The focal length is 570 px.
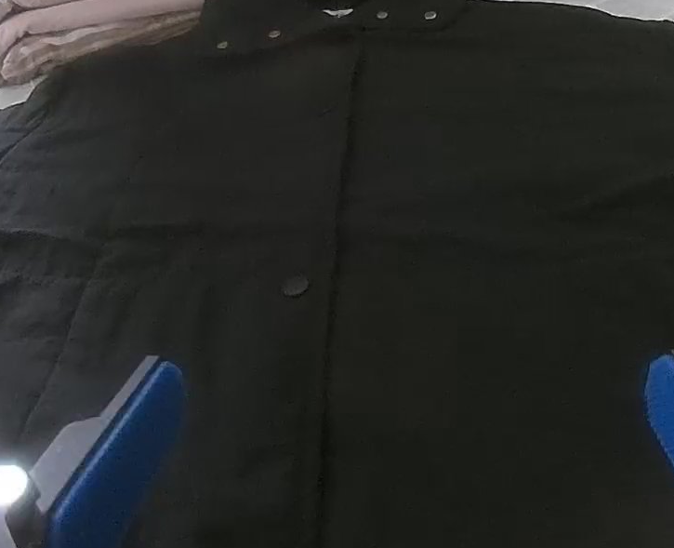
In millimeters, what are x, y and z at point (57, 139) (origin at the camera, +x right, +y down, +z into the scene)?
(-243, -106, 441)

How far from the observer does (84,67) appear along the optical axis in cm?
53.0

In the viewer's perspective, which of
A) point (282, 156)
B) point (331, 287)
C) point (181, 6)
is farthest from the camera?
point (181, 6)

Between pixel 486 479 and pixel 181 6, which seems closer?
pixel 486 479

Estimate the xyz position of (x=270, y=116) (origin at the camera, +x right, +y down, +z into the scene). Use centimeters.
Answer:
(-5.2, -11.7, 42.3)

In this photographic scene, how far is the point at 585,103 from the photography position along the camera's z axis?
374 millimetres

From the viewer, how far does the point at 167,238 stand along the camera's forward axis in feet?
1.146

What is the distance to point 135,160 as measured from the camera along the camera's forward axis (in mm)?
409

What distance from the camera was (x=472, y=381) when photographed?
0.253 meters

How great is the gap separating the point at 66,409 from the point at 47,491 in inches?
8.67

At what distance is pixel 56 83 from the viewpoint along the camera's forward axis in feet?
1.689

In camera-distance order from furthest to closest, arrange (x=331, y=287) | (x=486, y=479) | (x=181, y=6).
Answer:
(x=181, y=6) → (x=331, y=287) → (x=486, y=479)

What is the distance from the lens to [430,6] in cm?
49.9

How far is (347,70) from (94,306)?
277 millimetres

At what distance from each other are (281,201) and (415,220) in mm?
87

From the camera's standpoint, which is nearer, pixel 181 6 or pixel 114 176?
pixel 114 176

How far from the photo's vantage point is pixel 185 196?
14.73 inches

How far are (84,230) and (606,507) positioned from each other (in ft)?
1.124

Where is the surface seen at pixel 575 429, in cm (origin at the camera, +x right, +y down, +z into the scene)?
(9.9, 6.9, 22.3)

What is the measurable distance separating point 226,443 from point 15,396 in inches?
5.22

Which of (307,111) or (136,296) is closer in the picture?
(136,296)

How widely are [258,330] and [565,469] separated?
16.3cm

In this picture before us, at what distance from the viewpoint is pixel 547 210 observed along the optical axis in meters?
0.315
